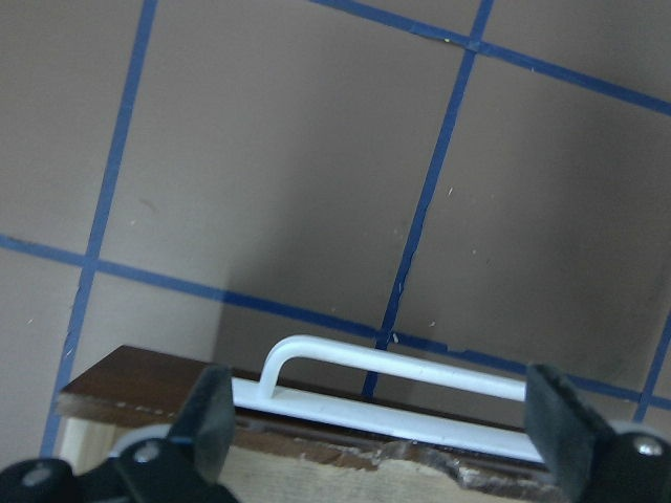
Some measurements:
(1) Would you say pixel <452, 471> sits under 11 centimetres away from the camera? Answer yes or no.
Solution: No
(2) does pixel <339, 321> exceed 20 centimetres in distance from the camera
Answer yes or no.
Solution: Yes
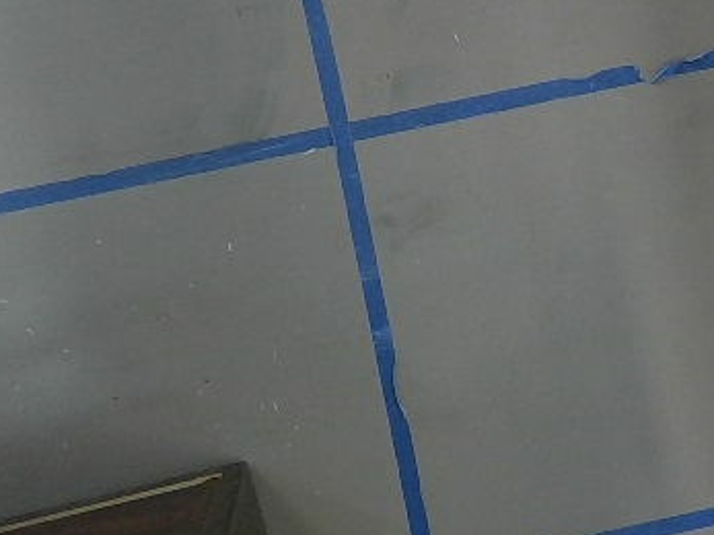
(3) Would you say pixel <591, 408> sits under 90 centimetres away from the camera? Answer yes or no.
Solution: Yes
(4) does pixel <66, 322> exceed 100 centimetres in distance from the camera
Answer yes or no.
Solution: No
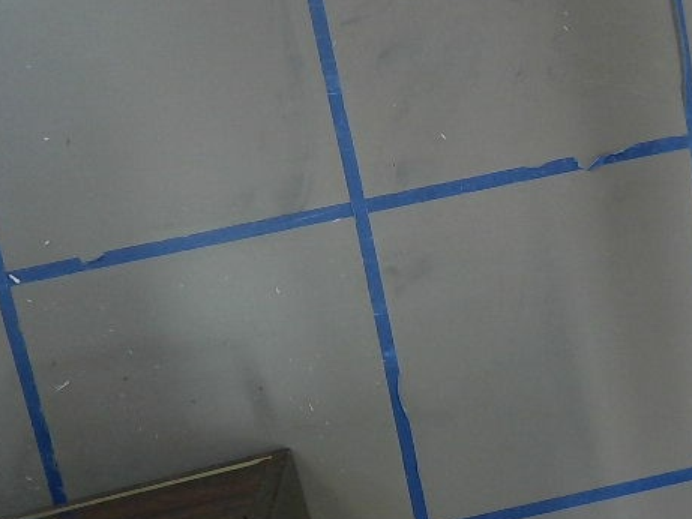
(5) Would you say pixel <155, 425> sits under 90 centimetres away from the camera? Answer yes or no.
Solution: Yes
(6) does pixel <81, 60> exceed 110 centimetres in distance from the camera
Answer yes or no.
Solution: No
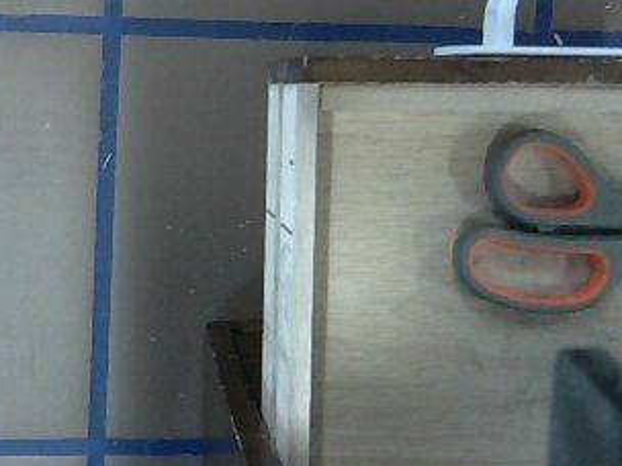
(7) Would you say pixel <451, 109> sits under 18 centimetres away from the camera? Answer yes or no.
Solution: No
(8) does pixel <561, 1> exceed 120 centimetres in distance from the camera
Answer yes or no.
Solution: No
